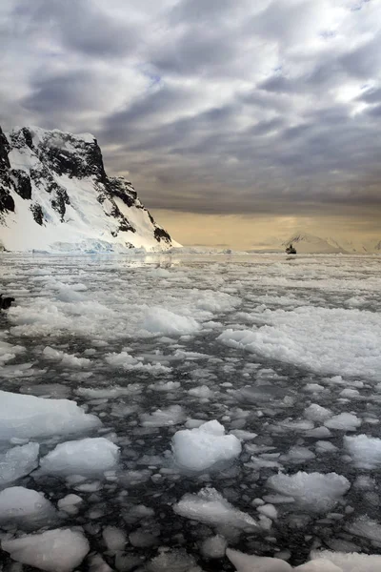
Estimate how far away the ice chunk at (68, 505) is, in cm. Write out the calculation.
Endpoints: (57, 503), (82, 503)
Physical size ≈ 13.0 cm
Apparent size = 82 - 57 = 25 px
Focal length ≈ 420 px
Depth = focal length × physical size / apparent size = 420 × 13.0 / 25 = 218.4 cm
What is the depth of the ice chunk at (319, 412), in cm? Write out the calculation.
Endpoints: (305, 408), (328, 418)
Physical size ≈ 21.4 cm
Apparent size = √((328 - 305)² + (418 - 408)²) = 25 px
Depth = focal length × physical size / apparent size = 420 × 21.4 / 25 = 359.5 cm
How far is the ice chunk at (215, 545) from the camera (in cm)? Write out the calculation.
Endpoints: (200, 546), (227, 546)
Physical size ≈ 11.7 cm
Apparent size = 227 - 200 = 27 px
Depth = focal length × physical size / apparent size = 420 × 11.7 / 27 = 182.0 cm
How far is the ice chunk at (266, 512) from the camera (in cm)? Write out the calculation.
Endpoints: (257, 507), (277, 517)
Physical size ≈ 11.4 cm
Apparent size = √((277 - 257)² + (517 - 507)²) = 22 px
Depth = focal length × physical size / apparent size = 420 × 11.4 / 22 = 217.6 cm
